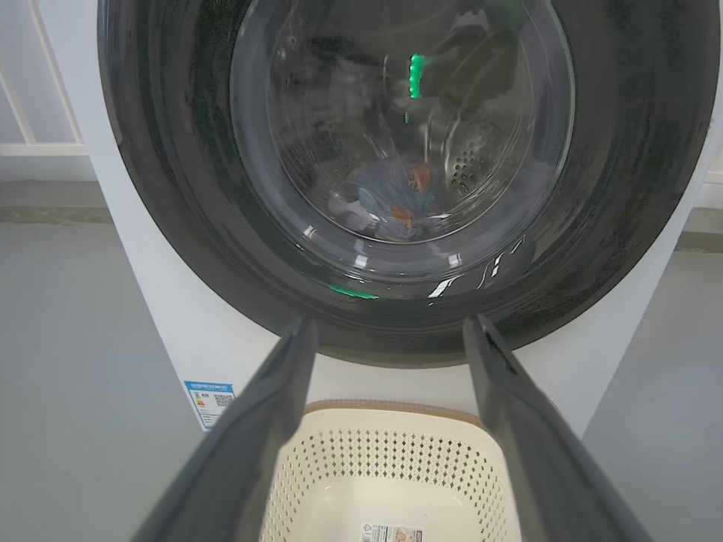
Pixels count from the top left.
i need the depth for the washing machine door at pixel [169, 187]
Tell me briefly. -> Approximately 0.317 m.
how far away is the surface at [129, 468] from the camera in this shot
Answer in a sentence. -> The surface at [129, 468] sits about 0.532 m away.
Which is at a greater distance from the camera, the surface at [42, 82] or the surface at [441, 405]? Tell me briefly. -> Farther: the surface at [42, 82]
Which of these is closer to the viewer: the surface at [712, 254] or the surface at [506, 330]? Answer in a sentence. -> The nearer one is the surface at [506, 330].
